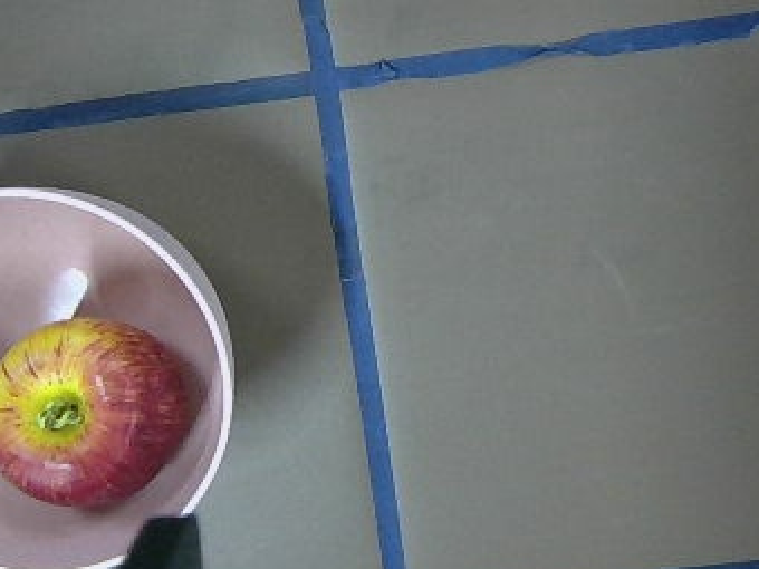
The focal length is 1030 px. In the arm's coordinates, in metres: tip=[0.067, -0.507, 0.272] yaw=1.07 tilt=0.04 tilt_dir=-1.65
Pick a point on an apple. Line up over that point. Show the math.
Apple: pixel (88, 404)
Going straight down, the gripper lands at: (489, 228)
Error right in the image ≈ -0.149 m
Error up in the image ≈ -0.054 m
Image right, in the arm's axes = (cos(yaw), sin(yaw)) = (cos(1.07), sin(1.07)) = (0.480, 0.877)
Image up, in the arm's axes = (-sin(yaw), cos(yaw)) = (-0.877, 0.480)
Move = error right · image right + error up · image up = -0.149 · (0.480, 0.877) + (-0.054) · (-0.877, 0.480) = (-0.024, -0.157) m
Target = tip + move = (0.067, -0.507) + (-0.024, -0.157) = (0.043, -0.664) m
Length of the move = √((-0.024)² + (-0.157)²) = 0.159 m
Lined up before the move (within 0.02 m)? 0.159 ≥ 0.02, so no
